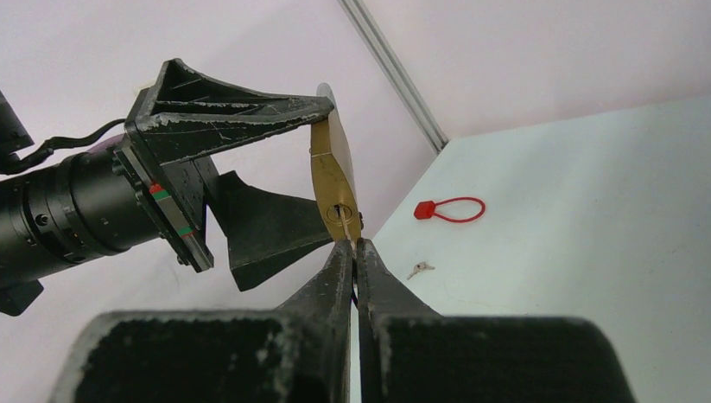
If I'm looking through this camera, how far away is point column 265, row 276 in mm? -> 212
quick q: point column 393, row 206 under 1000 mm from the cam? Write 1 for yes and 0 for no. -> 1
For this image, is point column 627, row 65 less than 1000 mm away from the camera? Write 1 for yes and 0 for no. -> 1
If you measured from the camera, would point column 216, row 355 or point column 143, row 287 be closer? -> point column 216, row 355
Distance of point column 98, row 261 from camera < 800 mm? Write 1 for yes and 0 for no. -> 1
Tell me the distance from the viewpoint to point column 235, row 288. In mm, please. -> 663
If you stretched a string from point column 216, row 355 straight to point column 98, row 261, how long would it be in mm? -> 644
